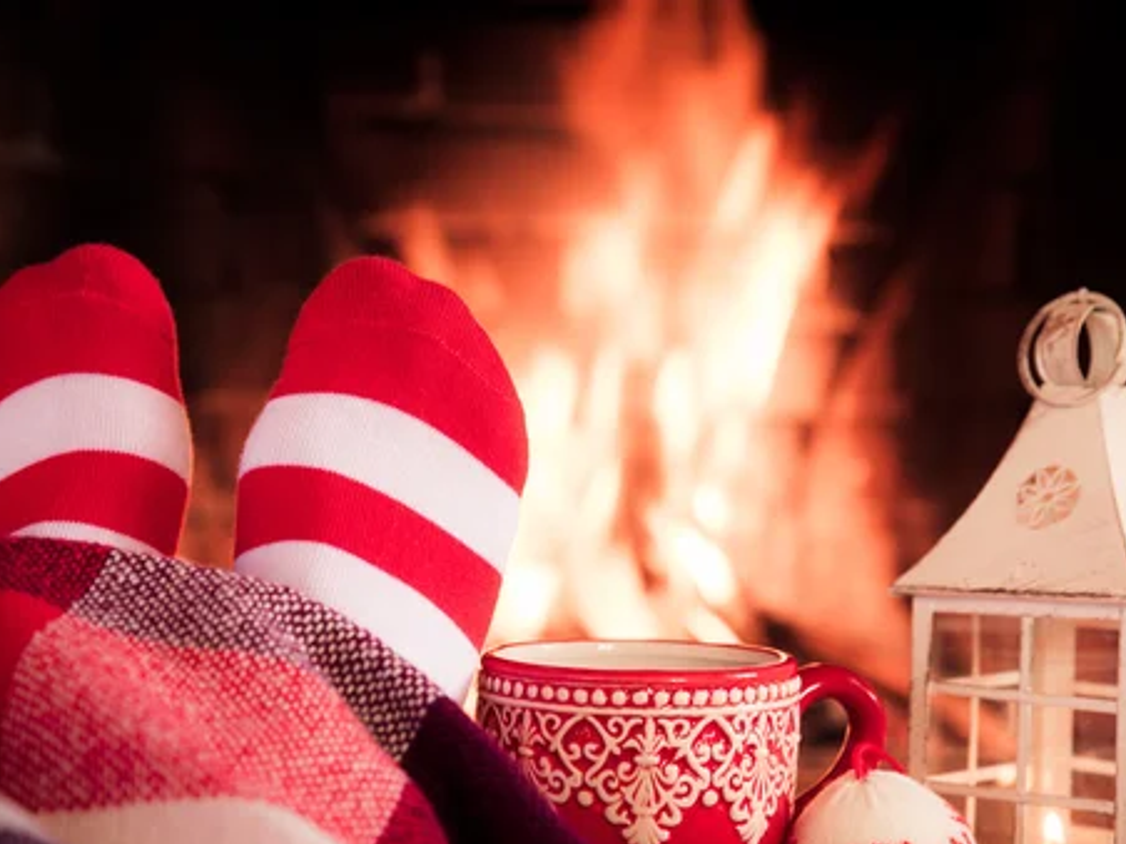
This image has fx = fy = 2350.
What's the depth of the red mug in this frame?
66.6 centimetres

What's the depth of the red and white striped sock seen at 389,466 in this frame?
74.6 centimetres

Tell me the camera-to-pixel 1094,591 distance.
68.8 centimetres

